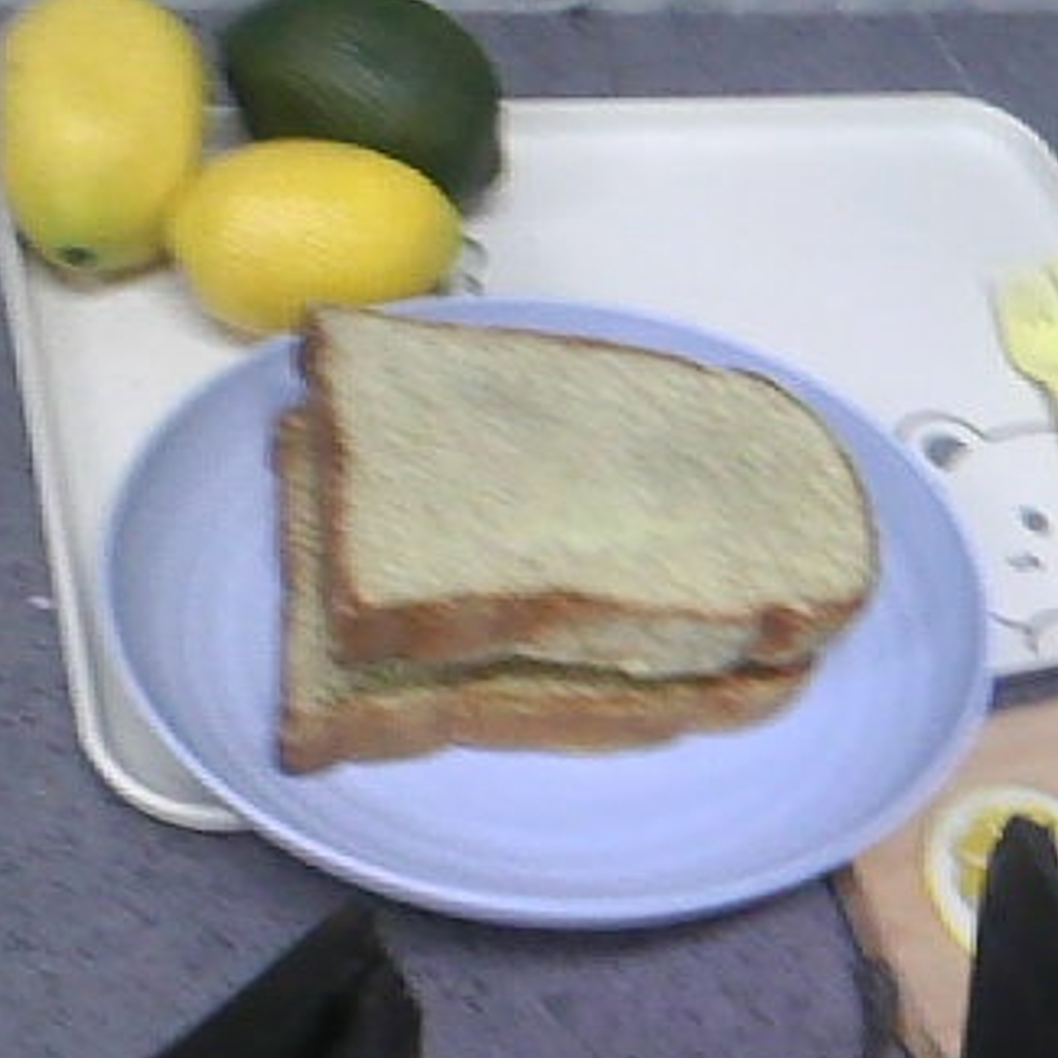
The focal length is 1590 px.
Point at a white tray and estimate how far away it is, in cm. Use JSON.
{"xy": [828, 232], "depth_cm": 57.7}
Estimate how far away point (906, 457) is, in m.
0.46
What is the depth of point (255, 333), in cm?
46.5
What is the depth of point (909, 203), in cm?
59.9
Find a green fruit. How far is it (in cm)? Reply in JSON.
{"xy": [366, 63], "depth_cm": 46.8}
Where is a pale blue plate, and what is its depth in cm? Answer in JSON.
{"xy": [711, 821], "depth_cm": 38.6}
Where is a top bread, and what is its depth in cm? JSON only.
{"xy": [545, 496], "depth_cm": 37.9}
